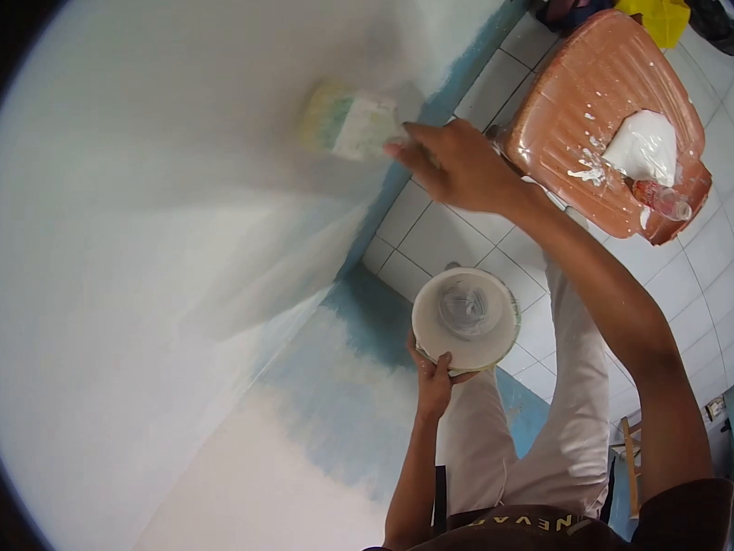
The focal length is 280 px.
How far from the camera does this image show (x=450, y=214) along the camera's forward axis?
3.276 feet

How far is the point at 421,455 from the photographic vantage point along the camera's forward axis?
1.299 ft

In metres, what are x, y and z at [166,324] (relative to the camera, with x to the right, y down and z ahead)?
(-0.248, 0.056, 0.281)

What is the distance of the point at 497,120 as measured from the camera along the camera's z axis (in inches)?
28.02

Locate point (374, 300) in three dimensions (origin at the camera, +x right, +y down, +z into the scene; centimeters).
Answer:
(3.0, 10.4, 118.5)

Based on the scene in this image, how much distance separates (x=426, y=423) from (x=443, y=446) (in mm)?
204

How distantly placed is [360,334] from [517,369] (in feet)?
2.626

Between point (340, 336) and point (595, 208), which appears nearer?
point (595, 208)

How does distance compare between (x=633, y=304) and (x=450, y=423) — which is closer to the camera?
(x=633, y=304)

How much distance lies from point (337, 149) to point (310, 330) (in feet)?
2.620

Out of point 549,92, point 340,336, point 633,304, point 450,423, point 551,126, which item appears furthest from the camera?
point 340,336

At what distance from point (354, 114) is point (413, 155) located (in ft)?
0.208

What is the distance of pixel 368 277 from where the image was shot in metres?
1.252

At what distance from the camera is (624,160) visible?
13.13 inches

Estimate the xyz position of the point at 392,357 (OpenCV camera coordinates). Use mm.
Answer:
(95, 312, 1047)

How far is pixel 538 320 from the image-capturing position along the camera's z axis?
997 mm

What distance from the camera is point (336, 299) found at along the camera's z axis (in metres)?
1.094

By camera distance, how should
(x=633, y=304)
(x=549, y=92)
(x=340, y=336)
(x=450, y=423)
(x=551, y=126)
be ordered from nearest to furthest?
(x=633, y=304)
(x=549, y=92)
(x=551, y=126)
(x=450, y=423)
(x=340, y=336)

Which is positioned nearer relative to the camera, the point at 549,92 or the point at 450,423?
the point at 549,92

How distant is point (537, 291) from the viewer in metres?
0.942

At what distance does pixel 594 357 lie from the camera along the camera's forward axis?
0.403m

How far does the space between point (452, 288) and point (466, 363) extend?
0.167 m

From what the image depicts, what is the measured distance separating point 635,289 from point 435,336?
1.214 feet
